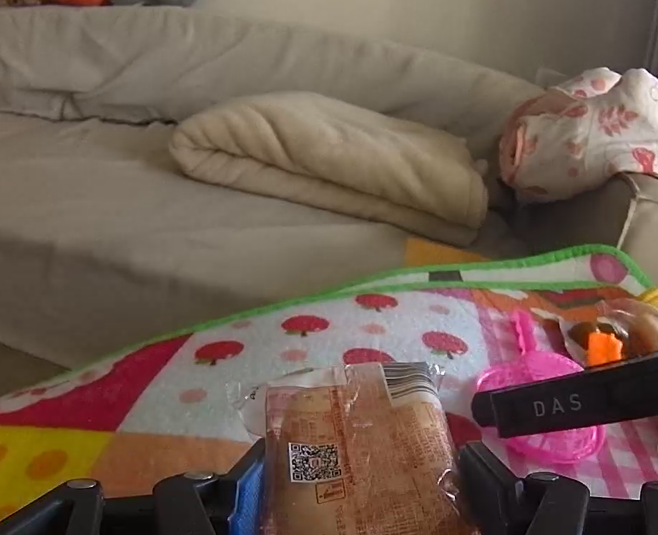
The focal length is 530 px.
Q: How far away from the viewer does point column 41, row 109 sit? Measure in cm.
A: Maybe 117.1cm.
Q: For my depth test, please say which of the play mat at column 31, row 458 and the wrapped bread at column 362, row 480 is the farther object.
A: the play mat
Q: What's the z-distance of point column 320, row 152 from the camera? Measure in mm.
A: 718mm from the camera.
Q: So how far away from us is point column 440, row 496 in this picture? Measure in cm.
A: Maybe 11.5cm.
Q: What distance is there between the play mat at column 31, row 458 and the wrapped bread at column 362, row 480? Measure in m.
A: That's roughly 0.193m.
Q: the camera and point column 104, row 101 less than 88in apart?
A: yes
